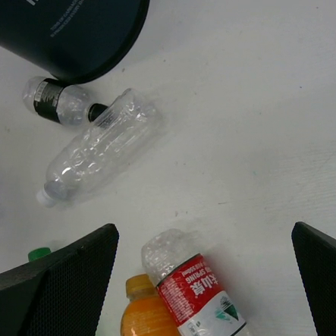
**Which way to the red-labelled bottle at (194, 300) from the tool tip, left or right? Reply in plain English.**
Measured against the claw, the red-labelled bottle at (194, 300) lies left.

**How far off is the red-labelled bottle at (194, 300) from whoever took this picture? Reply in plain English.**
In camera coordinates, the red-labelled bottle at (194, 300) has a depth of 29.2 centimeters.

